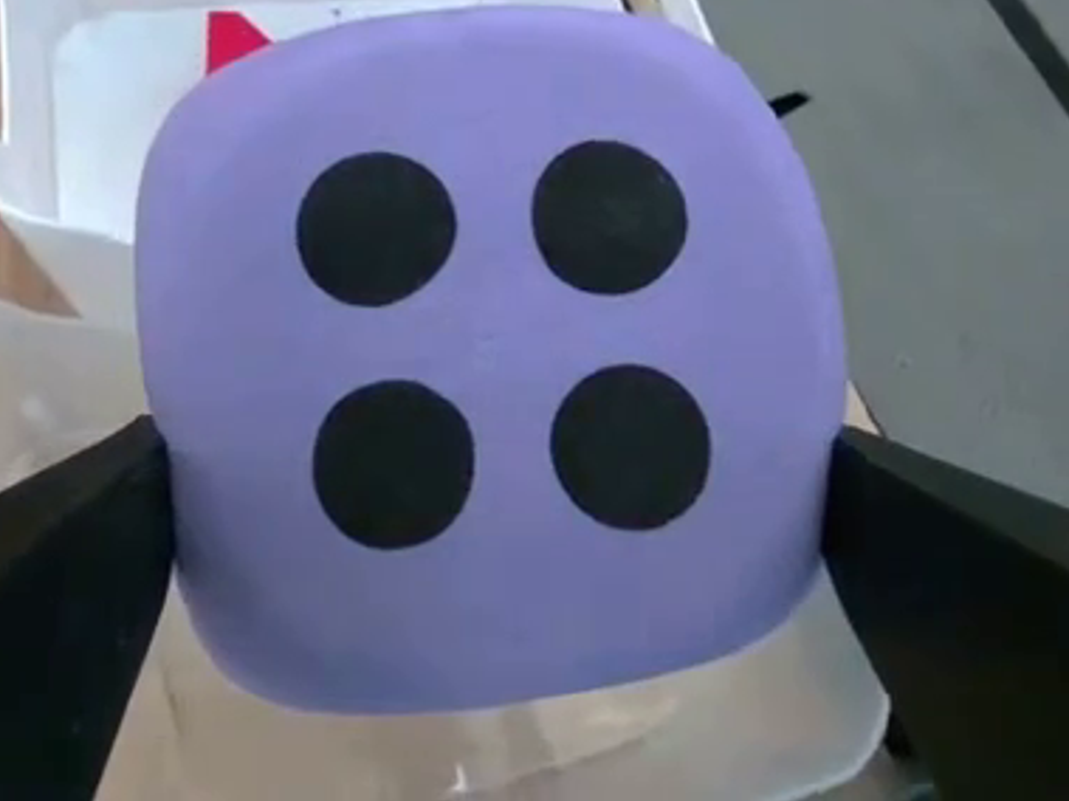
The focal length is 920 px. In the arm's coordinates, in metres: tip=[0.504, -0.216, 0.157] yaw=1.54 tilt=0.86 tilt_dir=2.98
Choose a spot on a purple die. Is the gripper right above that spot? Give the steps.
Purple die: pixel (483, 356)
Where the gripper would land: (505, 458)
Offset right in the image ≈ -0.006 m
Offset up in the image ≈ 0.006 m
Image right, in the arm's axes = (cos(yaw), sin(yaw)) = (cos(1.54), sin(1.54)) = (0.031, 1.000)
Image up, in the arm's axes = (-sin(yaw), cos(yaw)) = (-1.000, 0.031)
Move = offset right × image right + offset up × image up = -0.006 × (0.031, 1.000) + 0.006 × (-1.000, 0.031) = (-0.006, -0.006) m
Target = tip + move = (0.504, -0.216) + (-0.006, -0.006) = (0.498, -0.222) m
Distance to move = √((-0.006)² + (-0.006)²) = 0.008 m
Lined up (within 0.02 m)? 0.008 < 0.02, so yes
